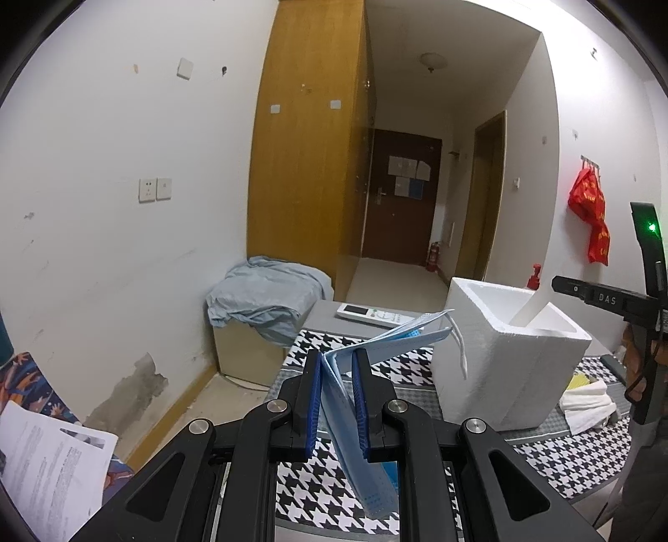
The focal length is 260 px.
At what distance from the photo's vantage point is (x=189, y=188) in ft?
2.96

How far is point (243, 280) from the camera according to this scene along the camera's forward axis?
4.286 ft

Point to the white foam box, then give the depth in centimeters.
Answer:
(501,363), 22.2 centimeters

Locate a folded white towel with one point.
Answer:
[585, 405]

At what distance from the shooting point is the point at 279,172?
136.2 centimetres

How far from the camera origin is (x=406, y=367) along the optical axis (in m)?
0.41

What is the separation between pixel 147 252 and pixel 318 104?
117.3 centimetres

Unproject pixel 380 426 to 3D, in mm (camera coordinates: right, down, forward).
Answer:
(13, 41, 69)

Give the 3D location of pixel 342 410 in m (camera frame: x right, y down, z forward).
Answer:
(0.003, 0.052, 0.103)

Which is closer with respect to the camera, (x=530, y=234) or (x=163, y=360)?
(x=163, y=360)

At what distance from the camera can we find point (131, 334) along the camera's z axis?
2.312 ft

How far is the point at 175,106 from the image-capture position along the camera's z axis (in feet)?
2.14

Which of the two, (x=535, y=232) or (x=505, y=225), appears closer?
(x=535, y=232)

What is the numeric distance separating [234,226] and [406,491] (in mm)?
1495

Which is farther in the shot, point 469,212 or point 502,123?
point 469,212

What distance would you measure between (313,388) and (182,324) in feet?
3.82

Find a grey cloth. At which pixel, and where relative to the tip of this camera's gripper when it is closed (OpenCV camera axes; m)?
(267,292), offset (-0.327, -0.024, 1.078)

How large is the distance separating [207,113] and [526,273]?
203.4 cm

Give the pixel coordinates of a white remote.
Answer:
(376,315)

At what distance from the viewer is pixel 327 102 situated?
1.17 meters

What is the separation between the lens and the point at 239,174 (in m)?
1.28
